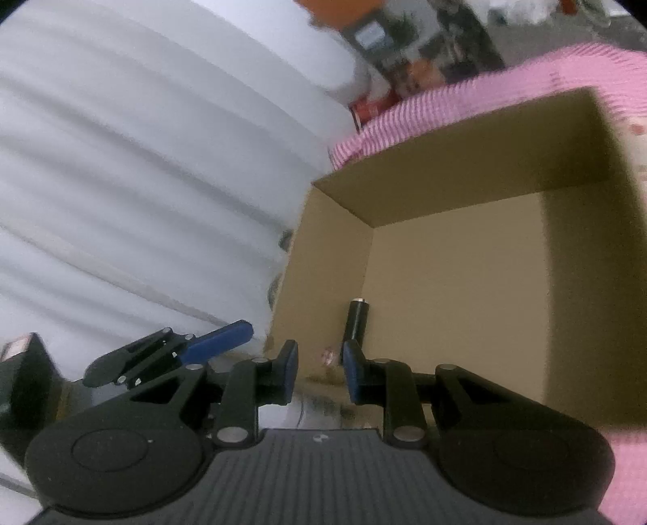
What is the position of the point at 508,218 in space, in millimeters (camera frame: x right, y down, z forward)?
(196, -60, 269)

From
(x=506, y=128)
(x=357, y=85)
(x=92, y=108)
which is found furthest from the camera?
(x=357, y=85)

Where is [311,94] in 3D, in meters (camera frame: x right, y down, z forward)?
(-0.046, -0.871, 1.266)

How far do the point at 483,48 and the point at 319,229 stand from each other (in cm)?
101.5

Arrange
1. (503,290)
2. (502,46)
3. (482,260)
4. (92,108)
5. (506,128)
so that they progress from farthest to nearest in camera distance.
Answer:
(502,46), (92,108), (482,260), (503,290), (506,128)

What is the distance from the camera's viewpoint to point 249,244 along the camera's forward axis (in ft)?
4.382

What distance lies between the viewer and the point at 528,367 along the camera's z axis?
206mm

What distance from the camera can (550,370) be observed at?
18.9 centimetres

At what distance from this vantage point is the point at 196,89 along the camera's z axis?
3.472 ft

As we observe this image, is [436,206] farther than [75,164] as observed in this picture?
No

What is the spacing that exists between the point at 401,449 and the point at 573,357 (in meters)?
0.230

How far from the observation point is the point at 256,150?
126.6 centimetres

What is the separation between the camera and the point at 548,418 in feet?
0.170

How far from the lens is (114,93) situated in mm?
836

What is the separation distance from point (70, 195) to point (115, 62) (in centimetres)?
60.4

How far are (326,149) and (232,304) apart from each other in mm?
953

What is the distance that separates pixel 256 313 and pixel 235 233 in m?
0.366

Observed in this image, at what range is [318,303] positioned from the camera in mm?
330

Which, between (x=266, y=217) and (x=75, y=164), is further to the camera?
(x=266, y=217)

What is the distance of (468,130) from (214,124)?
47.51 inches

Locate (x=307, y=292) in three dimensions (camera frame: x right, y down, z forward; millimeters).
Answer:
(-15, 18, 322)

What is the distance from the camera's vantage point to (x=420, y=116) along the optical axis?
38.8cm

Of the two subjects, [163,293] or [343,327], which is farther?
[163,293]
